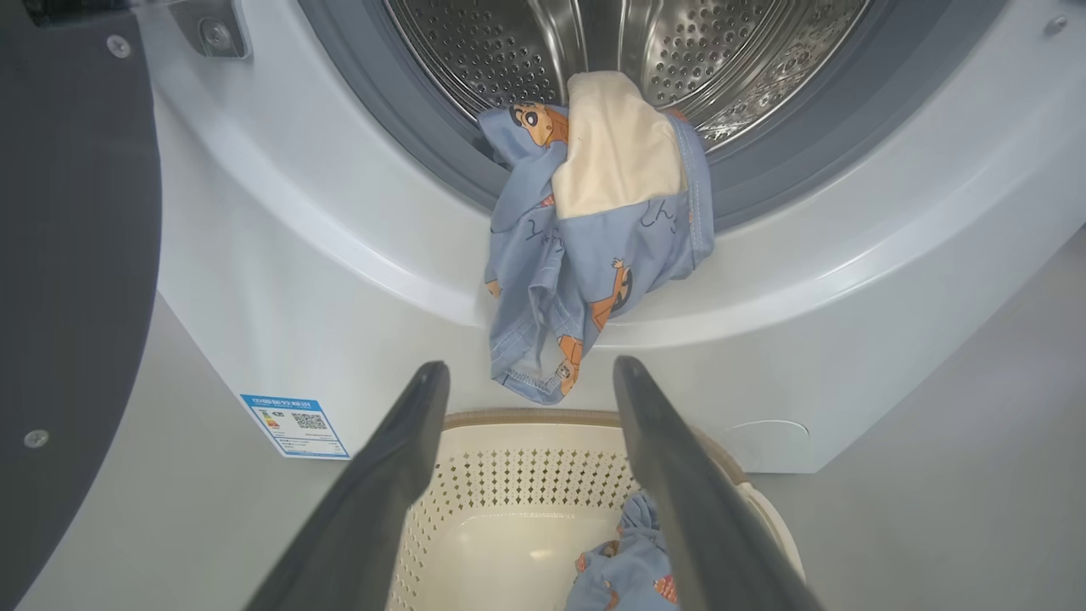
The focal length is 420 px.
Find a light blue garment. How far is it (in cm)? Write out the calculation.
Pixel: (574, 268)
Edge pixels: (490, 255), (712, 248)
Size in the image = sqrt((712 - 490)^2 + (255 - 248)^2) = 222 px
True size ≈ 12.5 cm
Distance = focal length * true size / size in the image = 420 * 12.5 / 222 = 23.6 cm
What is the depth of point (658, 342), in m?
0.305
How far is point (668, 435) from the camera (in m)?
0.076
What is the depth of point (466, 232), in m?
0.256
